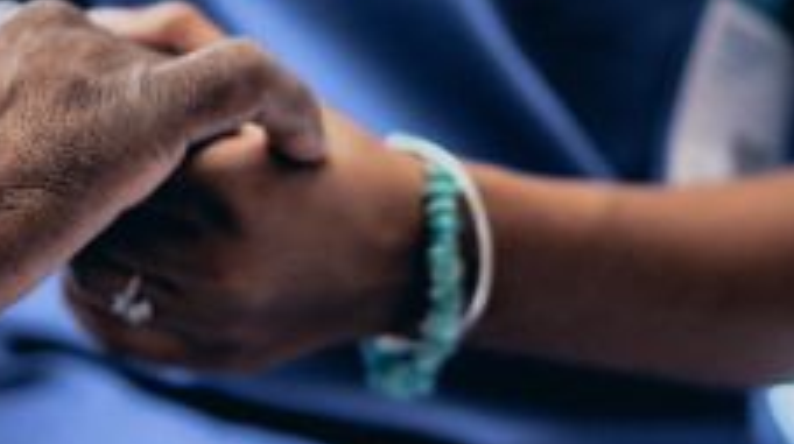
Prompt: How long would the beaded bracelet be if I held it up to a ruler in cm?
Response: 7.3 cm

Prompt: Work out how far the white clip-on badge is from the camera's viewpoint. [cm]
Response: 90.5 cm

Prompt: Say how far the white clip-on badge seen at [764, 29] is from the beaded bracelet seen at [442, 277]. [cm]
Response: 19.0 cm

